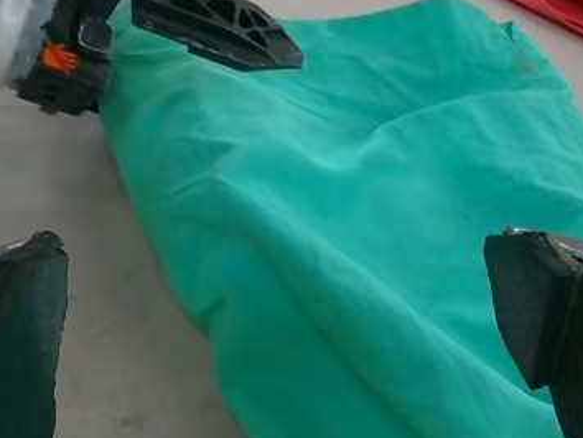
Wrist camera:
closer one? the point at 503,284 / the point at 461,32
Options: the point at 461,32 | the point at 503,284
the point at 503,284
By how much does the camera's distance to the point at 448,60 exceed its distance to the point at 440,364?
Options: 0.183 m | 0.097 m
0.183 m
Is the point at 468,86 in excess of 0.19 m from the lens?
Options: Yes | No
Yes
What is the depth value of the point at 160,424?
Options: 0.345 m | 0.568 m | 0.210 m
0.210 m
